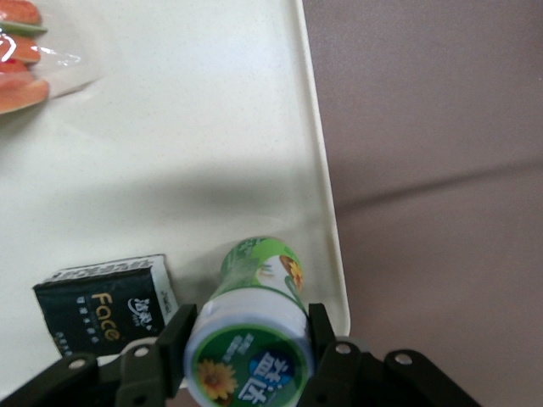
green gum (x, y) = x=254, y=330
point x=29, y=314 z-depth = 22 centimetres.
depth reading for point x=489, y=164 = 20 centimetres.
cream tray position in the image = x=212, y=127
